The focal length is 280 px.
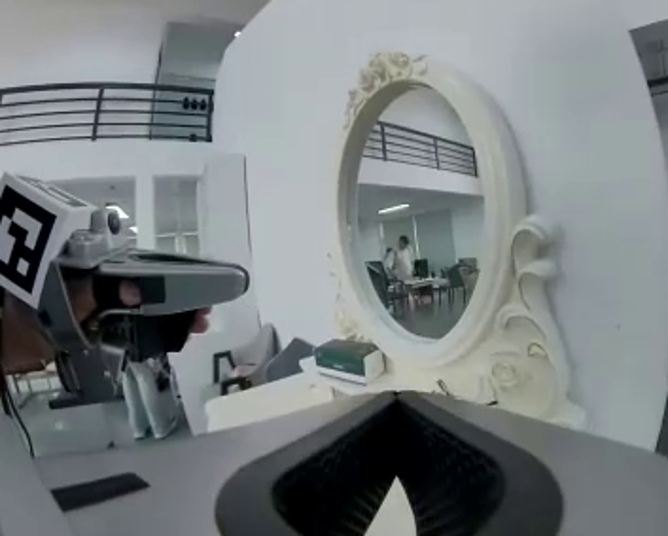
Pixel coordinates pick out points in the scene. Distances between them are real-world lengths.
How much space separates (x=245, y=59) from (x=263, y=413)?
2.40 meters

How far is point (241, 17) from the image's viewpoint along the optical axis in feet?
12.18

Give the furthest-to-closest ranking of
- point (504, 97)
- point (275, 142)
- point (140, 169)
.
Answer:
1. point (140, 169)
2. point (275, 142)
3. point (504, 97)

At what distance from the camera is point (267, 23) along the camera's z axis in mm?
1465

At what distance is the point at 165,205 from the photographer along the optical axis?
3644 millimetres

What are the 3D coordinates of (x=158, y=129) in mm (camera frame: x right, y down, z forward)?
(-2481, -1807, 3541)

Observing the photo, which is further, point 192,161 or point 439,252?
point 192,161

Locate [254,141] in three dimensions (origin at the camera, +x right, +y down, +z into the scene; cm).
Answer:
(-49.9, -74.8, 165.5)

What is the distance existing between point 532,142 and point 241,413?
0.96m

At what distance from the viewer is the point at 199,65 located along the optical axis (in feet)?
12.57

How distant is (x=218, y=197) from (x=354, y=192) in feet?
4.56

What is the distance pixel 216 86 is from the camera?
3.31m

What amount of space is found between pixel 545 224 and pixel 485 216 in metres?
0.09

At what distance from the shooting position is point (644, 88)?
0.609 feet

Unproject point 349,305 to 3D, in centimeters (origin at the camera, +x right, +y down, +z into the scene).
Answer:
(4.1, 10.8, 81.5)

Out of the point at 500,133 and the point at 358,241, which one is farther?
the point at 358,241

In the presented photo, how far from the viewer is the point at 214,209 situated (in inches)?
73.19

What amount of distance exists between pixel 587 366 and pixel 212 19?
18.779 feet

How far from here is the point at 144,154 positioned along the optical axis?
331.6cm

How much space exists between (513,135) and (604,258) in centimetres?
23.2

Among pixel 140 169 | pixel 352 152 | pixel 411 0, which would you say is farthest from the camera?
pixel 140 169

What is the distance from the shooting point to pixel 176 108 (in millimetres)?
3609

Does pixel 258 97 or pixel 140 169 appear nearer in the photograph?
pixel 258 97
